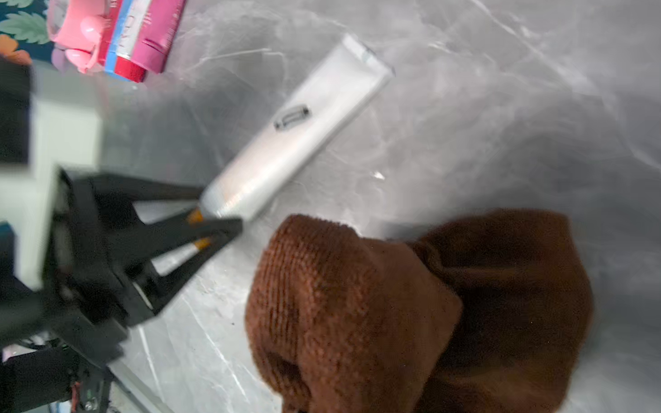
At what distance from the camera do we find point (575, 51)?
5.59 inches

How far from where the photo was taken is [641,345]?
0.12 meters

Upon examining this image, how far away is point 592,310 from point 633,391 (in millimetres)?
33

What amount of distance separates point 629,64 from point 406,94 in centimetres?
9.6

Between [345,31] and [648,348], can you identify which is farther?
[345,31]

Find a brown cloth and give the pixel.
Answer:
[419,323]

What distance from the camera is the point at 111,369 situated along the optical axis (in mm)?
361

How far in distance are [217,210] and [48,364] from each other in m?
0.37

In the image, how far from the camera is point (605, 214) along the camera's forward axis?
13.2 cm

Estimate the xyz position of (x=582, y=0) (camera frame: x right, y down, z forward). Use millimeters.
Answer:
(114, -87, 142)

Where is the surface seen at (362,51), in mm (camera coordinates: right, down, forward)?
(20, -92, 198)

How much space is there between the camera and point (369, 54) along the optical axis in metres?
0.20

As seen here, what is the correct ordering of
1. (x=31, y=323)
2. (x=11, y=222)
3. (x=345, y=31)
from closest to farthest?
(x=11, y=222) → (x=31, y=323) → (x=345, y=31)

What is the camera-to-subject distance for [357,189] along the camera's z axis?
196 mm

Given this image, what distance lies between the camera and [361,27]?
20.4 centimetres

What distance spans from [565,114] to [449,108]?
5.1 centimetres

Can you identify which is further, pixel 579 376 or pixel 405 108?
pixel 405 108

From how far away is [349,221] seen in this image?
19.8 centimetres
